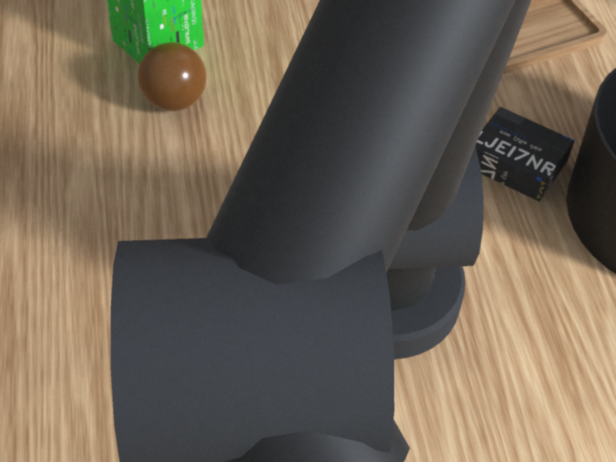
Comparing the spot at pixel (221, 294) with the box near (521, 153), the object at greater depth is the box near (521, 153).
As the crow flies, the spot at pixel (221, 294) to the ball near (172, 76) is 598 mm.
The ball near (172, 76) sits 965 mm from the camera.
From the viewpoint of this photo, the spot at pixel (398, 353) is 831 mm away.
